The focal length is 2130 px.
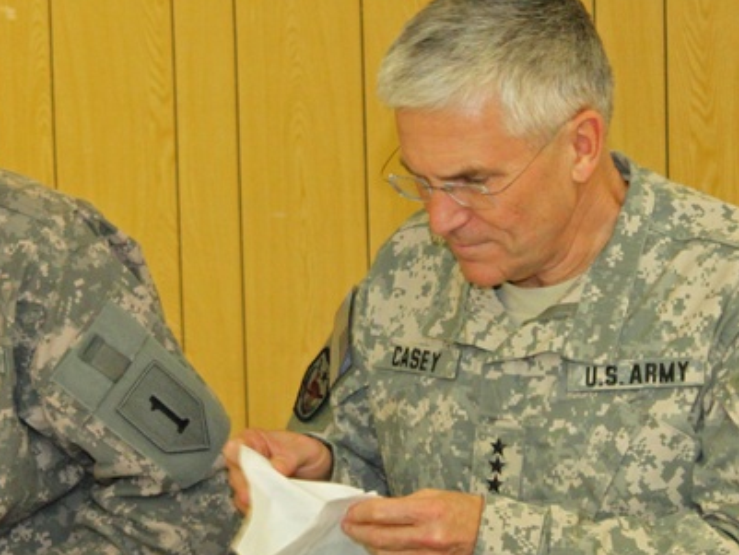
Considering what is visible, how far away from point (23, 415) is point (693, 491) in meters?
1.01

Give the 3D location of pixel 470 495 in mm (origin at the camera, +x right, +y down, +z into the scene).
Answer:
(121, 261, 2583)

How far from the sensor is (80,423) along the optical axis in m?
3.08

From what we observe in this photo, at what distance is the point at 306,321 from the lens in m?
4.43

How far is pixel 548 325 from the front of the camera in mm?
2811

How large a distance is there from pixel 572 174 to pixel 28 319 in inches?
34.4

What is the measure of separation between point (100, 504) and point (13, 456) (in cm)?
15

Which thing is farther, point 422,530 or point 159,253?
point 159,253

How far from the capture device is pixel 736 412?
266 cm

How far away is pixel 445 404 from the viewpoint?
2890 millimetres

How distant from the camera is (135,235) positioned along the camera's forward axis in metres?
4.51

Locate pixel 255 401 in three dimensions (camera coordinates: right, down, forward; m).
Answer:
(-0.24, 0.26, 4.51)

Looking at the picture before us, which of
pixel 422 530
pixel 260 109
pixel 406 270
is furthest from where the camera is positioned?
pixel 260 109

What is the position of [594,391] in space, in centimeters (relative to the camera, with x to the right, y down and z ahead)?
(29, 15, 276)

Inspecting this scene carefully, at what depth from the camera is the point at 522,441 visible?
2.82 metres

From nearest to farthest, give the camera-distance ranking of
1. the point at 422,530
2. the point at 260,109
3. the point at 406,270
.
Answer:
1. the point at 422,530
2. the point at 406,270
3. the point at 260,109

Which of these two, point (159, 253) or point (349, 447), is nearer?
point (349, 447)

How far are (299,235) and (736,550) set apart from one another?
1.96 meters

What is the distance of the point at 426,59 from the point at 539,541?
0.61 metres

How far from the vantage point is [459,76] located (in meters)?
2.67

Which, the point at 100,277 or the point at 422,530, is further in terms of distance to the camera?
the point at 100,277

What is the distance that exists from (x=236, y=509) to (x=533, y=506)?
0.72 metres

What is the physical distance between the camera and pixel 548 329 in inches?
111
